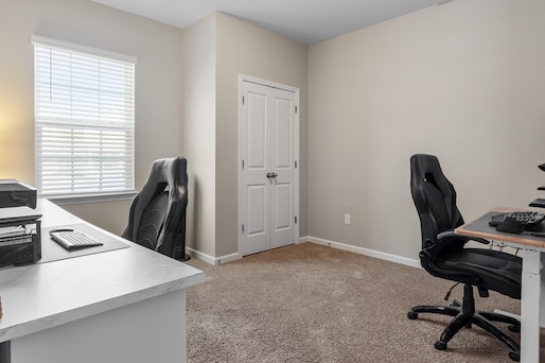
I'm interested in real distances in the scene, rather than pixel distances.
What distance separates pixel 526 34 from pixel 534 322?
2.50 meters

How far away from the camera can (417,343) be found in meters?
2.09

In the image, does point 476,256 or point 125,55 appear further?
point 125,55

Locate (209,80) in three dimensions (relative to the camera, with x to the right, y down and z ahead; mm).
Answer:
(-710, -1142, 3699)

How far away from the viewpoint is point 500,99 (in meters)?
2.99

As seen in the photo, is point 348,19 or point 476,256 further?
point 348,19

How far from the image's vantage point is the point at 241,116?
12.7ft

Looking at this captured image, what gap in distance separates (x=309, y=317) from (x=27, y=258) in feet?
5.99

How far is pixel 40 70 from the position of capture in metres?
3.10

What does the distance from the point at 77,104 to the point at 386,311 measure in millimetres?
3412

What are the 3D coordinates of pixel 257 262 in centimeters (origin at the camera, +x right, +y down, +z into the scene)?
(-17, 89, 373)

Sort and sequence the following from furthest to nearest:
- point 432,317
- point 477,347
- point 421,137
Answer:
point 421,137 > point 432,317 > point 477,347

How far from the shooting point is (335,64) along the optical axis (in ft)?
14.0

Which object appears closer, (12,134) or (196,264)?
(12,134)

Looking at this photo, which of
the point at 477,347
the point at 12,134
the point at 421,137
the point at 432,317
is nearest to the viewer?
the point at 477,347

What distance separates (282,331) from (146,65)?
10.4 feet

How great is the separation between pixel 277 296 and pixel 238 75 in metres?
2.42

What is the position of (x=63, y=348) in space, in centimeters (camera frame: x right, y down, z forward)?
(-52, 41, 84)

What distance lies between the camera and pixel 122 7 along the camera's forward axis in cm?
349

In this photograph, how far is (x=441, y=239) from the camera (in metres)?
1.98

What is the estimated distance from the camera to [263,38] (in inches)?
158

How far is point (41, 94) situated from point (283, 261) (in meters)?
2.95

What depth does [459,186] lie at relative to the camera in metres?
3.28
